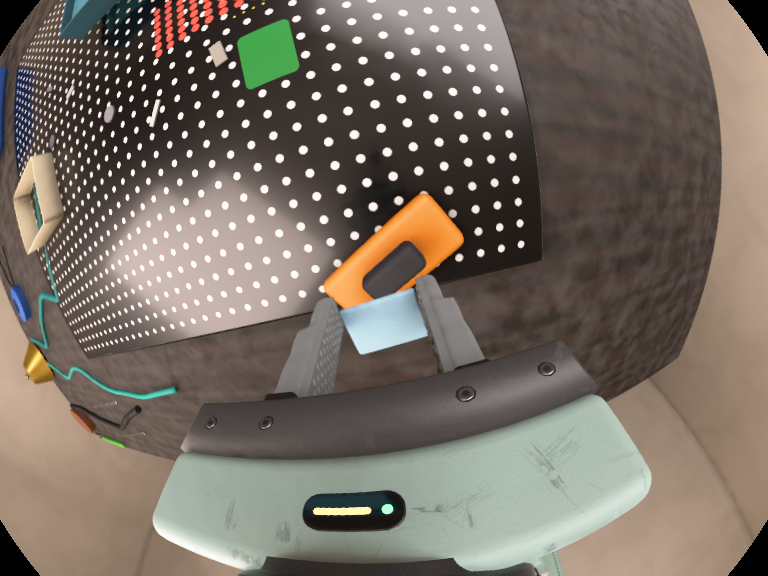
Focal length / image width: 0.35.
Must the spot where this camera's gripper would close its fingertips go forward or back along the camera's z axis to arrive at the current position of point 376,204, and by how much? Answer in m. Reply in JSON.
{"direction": "forward", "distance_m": 0.077}

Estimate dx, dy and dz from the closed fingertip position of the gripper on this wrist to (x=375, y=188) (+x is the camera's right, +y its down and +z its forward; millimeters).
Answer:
(-4, -94, 70)

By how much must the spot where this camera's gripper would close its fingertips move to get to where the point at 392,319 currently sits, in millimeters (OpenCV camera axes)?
(8, 10, 1)

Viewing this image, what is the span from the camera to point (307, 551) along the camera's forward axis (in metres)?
0.03

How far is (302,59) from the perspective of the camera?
0.17m

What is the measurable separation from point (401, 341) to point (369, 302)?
0.03 m

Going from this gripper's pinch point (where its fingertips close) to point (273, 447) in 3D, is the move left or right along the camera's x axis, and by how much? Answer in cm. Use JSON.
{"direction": "left", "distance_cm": 2.2}

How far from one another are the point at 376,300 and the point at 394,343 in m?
0.03

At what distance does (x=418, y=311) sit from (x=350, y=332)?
0.04 m

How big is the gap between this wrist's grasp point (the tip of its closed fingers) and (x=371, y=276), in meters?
0.07

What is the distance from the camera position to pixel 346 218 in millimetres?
234

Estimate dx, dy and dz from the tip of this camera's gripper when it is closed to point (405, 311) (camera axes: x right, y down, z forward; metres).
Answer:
(0.016, 0.005, -0.001)

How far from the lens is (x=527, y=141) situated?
0.663 ft

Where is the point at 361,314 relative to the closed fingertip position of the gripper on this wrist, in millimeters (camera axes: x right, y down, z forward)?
(-9, 7, -1)

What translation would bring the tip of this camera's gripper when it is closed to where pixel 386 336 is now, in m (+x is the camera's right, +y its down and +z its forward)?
(0.005, 0.021, 0.006)

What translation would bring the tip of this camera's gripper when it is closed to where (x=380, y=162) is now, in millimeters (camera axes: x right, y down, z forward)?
(1, -114, 60)

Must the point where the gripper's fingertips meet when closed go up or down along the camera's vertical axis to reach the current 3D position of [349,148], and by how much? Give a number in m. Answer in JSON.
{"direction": "up", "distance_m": 0.126}

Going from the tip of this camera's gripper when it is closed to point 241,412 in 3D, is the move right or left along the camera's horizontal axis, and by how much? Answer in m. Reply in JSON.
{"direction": "left", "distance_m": 0.037}

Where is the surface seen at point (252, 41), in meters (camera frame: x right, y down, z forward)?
(-0.119, -0.223, 0.151)

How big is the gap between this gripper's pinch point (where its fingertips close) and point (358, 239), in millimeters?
106
